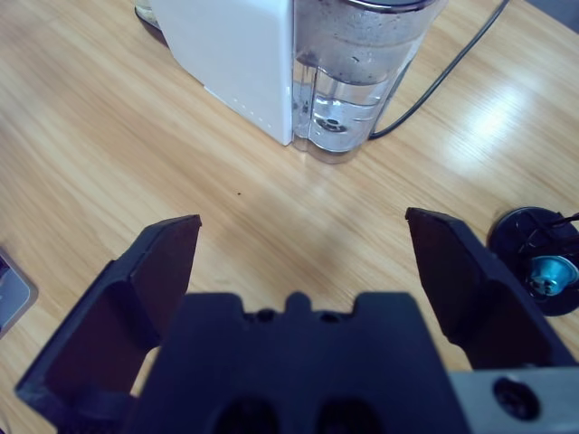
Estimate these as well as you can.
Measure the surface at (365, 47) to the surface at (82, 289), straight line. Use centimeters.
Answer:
Roughly 30.9 centimeters in a straight line.
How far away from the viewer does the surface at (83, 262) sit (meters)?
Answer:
That's 0.259 meters.
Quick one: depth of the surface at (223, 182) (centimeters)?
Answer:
28.5 centimeters, roughly.
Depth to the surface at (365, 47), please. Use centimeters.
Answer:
The depth is 15.9 centimeters.
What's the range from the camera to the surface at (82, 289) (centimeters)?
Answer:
Roughly 25.3 centimeters.
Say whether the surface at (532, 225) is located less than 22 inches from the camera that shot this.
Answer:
yes
